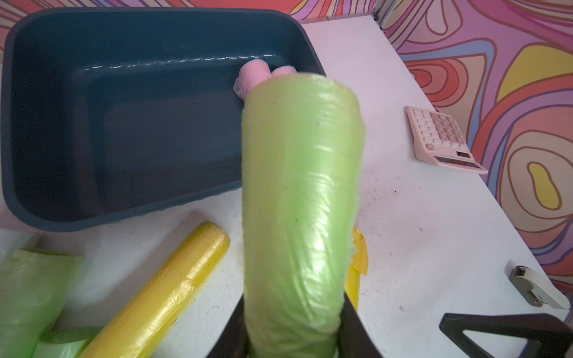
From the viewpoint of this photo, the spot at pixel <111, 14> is 9.7 in away.
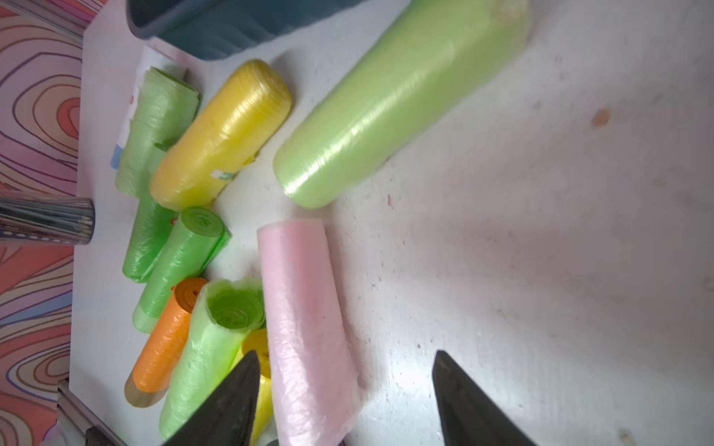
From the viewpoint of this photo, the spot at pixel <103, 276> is 16.8 in away.
